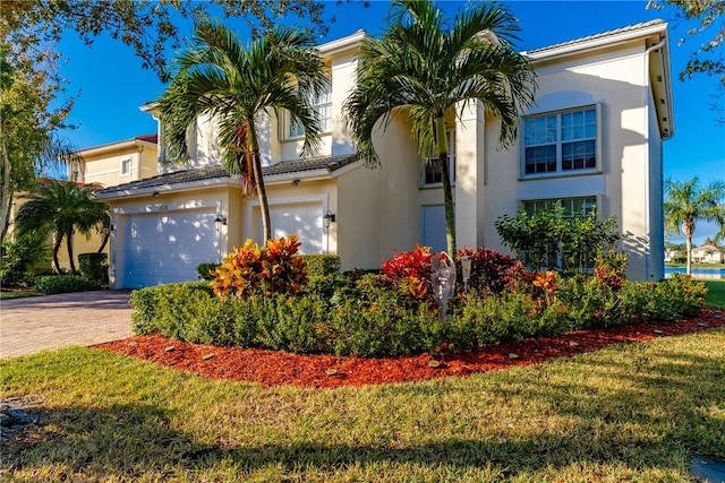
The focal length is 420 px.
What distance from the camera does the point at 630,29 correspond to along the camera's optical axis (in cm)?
1171

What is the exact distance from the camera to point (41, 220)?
16094mm

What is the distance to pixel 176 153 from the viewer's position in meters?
9.94

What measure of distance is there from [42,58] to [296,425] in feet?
31.6

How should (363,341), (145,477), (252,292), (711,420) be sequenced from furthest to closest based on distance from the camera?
(252,292), (363,341), (711,420), (145,477)

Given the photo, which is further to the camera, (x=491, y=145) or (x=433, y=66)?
(x=491, y=145)

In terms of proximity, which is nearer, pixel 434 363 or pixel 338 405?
pixel 338 405

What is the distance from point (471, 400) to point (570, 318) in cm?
370

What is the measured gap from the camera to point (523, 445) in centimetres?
338

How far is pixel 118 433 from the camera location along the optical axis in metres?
3.62

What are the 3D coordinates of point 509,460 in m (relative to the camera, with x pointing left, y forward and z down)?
(-1.10, 3.16, 1.65)

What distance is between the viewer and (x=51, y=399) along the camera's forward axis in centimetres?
445

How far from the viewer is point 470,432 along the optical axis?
3.58 metres

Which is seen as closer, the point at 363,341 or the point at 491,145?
the point at 363,341

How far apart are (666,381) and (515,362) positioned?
1624mm

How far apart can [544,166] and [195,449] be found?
42.7 feet

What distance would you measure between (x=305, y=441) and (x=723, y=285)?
2394cm

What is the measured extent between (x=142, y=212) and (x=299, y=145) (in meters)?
6.46

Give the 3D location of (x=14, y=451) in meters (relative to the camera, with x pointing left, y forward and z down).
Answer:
(2.82, 3.41, 1.71)

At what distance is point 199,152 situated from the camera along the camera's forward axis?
17.4 m

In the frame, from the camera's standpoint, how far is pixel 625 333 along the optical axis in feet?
23.4

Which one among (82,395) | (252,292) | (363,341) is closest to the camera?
(82,395)

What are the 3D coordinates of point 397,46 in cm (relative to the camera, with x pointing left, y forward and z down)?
(-66, 808, -374)
